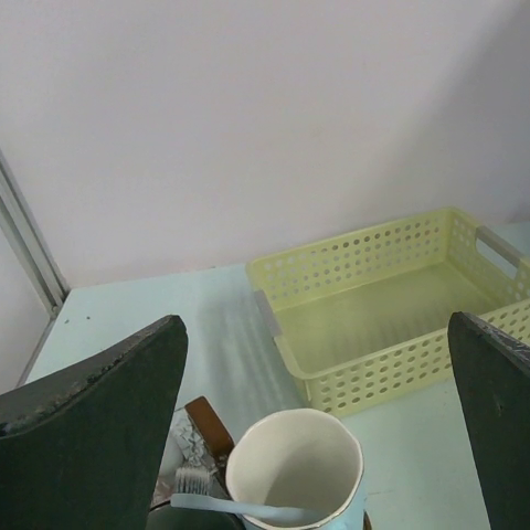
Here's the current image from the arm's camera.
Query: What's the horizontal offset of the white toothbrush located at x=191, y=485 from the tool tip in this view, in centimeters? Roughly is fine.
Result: Left: 6 cm
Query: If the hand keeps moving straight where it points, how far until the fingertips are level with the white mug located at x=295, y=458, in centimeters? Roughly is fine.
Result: 3 cm
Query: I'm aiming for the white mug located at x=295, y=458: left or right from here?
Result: Left
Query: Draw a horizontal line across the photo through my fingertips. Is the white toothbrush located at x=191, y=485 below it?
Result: Yes
